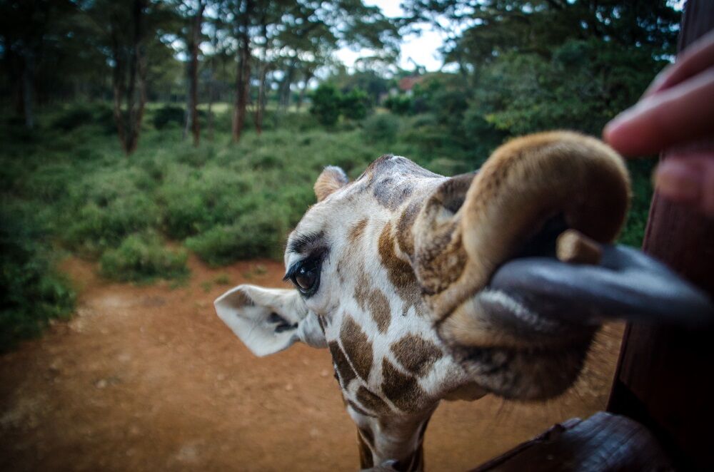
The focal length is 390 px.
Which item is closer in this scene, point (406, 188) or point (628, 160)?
point (406, 188)

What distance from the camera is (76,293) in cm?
594

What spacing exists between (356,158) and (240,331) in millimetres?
12834

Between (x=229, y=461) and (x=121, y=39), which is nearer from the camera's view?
(x=229, y=461)

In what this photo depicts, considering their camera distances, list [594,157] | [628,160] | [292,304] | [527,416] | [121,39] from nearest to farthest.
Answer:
[594,157], [292,304], [527,416], [628,160], [121,39]

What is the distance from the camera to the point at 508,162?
0.72 metres

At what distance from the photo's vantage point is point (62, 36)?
62.8 feet

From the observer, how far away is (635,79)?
7.63 meters

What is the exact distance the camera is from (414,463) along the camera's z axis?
2.17 metres

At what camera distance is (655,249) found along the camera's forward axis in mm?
962

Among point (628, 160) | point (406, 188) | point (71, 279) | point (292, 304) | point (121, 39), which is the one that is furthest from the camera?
point (121, 39)

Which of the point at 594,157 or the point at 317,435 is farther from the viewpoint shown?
the point at 317,435

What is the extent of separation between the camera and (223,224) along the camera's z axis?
28.9 feet

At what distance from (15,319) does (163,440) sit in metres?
3.12

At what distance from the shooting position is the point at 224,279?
22.6ft

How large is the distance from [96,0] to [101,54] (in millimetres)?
8255

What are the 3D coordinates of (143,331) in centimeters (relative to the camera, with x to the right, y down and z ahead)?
(-303, 135, 547)

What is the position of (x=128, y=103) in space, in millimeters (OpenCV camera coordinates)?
(-9639, -5626, 16281)

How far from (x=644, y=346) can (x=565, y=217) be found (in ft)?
1.86

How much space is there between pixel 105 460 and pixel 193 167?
1154cm

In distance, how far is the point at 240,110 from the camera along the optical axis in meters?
19.1

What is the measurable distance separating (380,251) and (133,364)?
187 inches

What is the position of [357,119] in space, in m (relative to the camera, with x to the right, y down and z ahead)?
(0.03, -9.48, 31.30)
